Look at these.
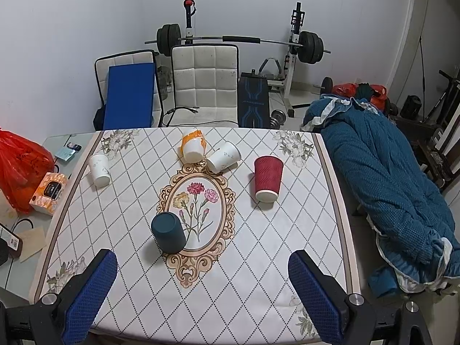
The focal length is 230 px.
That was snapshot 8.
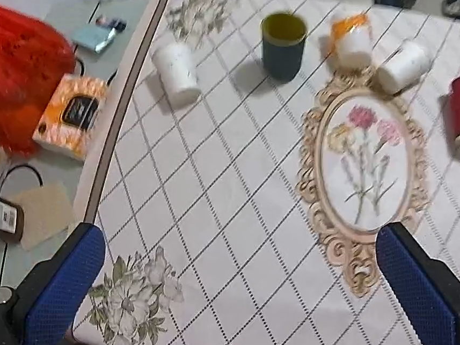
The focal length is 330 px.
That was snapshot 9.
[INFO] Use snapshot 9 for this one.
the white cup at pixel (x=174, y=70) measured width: 6 centimetres.
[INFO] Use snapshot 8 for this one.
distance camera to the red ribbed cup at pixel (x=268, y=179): 57 centimetres.
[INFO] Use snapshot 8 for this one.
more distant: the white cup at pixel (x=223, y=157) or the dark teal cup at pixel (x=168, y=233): The white cup.
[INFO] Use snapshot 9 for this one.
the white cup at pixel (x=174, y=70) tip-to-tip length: 11 centimetres.
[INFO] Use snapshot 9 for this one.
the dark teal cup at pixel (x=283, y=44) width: 6 centimetres.
